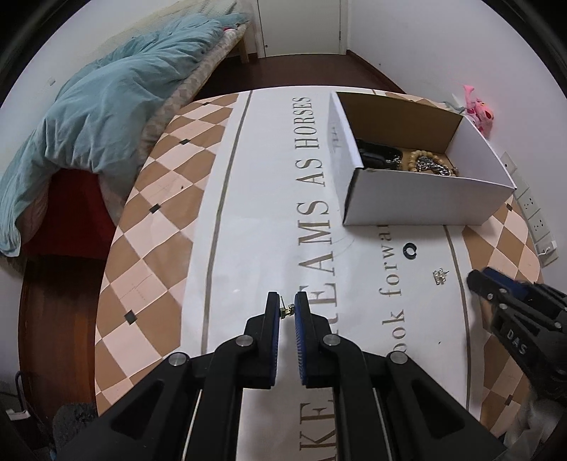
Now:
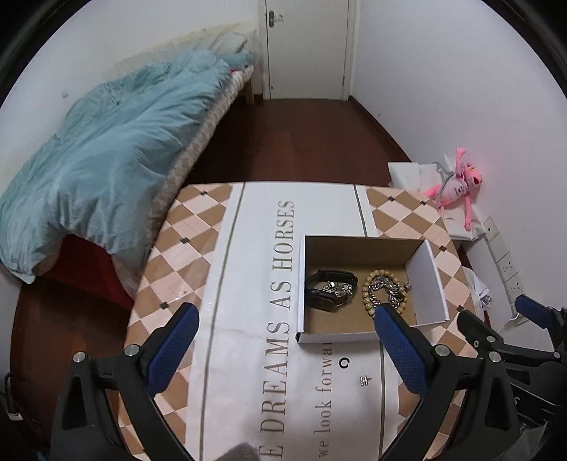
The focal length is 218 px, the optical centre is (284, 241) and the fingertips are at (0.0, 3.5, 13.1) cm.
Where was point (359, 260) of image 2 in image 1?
[397, 141]
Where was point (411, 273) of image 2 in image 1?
[456, 156]
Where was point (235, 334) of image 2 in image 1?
[252, 221]
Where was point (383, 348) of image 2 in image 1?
[450, 237]
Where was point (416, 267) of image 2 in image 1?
[460, 147]
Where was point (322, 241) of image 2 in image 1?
[357, 100]
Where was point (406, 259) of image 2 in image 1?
[447, 143]
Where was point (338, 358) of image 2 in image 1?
[402, 244]
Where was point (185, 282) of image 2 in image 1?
[183, 177]
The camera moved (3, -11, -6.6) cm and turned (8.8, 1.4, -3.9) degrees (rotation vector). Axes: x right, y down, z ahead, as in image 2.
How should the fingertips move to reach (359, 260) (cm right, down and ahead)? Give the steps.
In image 1: (397, 141)
Lens distortion: too large to triangulate
Estimated depth ≈ 30.0 cm
Right of the camera ≈ 10.8 cm
Down from the camera ≈ 2.7 cm
Offset = (right, down, depth) - fingertips = (10.8, 2.7, 30.0) - (0.0, 3.5, 13.1) = (10.8, -0.8, 16.9) cm
Between the fingers? no
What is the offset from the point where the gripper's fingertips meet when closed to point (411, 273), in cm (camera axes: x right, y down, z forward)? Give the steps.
In image 1: (456, 156)
Lens distortion: too large to triangulate
Estimated depth ≈ 28.7 cm
Right of the camera ≈ 19.2 cm
Down from the camera ≈ 4.9 cm
Offset = (right, down, depth) - fingertips = (19.2, 4.9, 28.7) - (0.0, 3.5, 13.1) = (19.2, 1.4, 15.6) cm
Between the fingers? no
